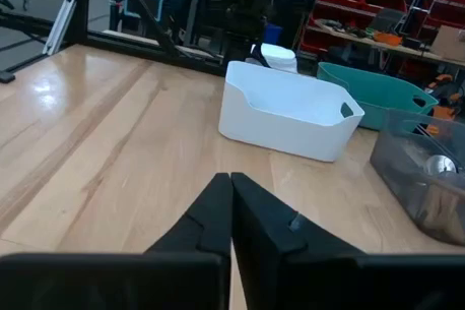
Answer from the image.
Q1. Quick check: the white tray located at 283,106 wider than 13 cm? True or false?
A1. True.

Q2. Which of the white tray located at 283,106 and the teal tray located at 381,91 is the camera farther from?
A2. teal tray

